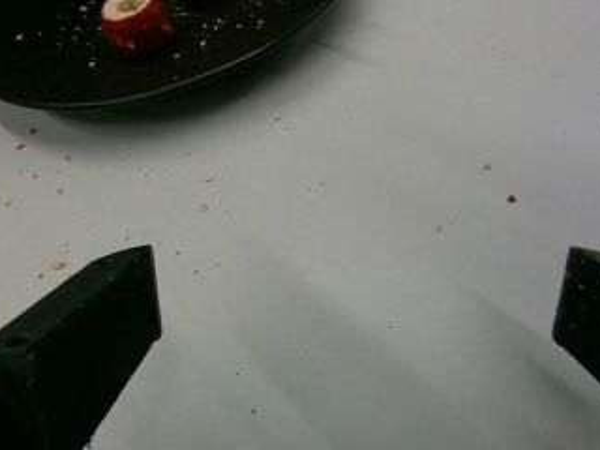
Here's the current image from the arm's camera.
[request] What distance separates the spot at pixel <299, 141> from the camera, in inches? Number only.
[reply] 6.4
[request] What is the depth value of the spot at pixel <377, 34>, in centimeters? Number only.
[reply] 19.3
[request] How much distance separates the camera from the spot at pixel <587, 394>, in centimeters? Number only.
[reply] 9.7
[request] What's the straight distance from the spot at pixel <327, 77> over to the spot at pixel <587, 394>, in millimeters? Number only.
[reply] 149
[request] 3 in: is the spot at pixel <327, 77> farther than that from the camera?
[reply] yes
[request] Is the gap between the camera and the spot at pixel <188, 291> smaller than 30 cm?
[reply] yes
